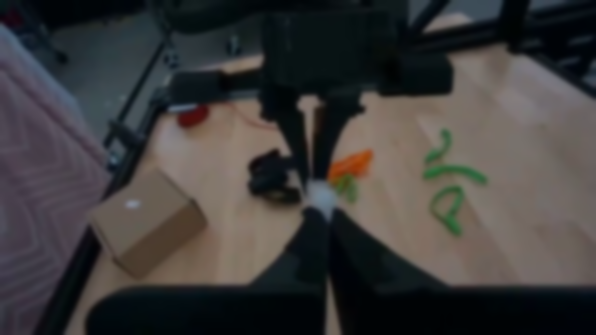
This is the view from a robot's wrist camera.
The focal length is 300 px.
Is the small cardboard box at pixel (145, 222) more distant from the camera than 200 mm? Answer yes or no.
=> yes
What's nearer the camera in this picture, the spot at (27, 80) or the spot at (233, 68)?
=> the spot at (233, 68)
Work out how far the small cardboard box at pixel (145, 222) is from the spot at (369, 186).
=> 277 mm
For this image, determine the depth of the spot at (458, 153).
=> 406 mm
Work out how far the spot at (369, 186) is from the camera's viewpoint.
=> 393 mm
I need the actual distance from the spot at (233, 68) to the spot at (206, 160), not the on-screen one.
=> 304 mm
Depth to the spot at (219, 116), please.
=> 585 mm
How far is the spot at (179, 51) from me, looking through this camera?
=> 2868 mm
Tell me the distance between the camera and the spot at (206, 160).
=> 492 mm
